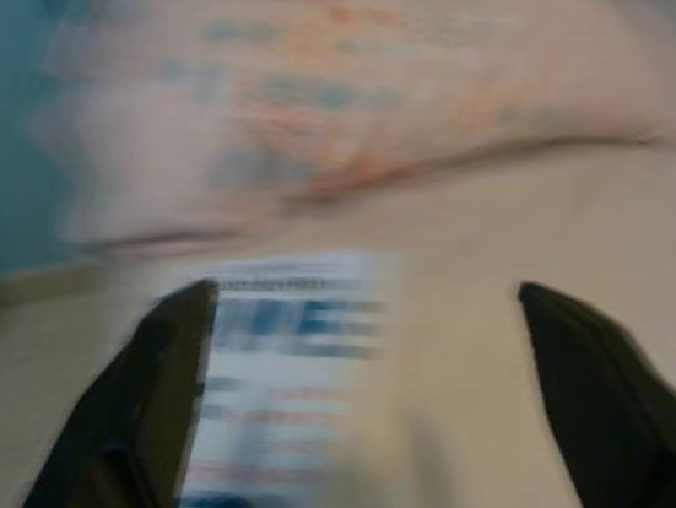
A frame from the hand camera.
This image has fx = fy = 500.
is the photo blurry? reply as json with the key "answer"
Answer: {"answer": "yes"}
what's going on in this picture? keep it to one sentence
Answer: it's a blurry view past two dark gripper fingers of a white item printed with blue and red lettering on a beige surface, with a pale pinkish patterned fabric thing behind it.
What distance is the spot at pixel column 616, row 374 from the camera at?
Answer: approx. 7.7 centimeters
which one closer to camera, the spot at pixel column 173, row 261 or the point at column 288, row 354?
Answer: the point at column 288, row 354
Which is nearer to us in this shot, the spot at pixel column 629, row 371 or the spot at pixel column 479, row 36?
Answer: the spot at pixel column 629, row 371
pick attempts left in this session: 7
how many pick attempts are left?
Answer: there are 7 pick attempts left.
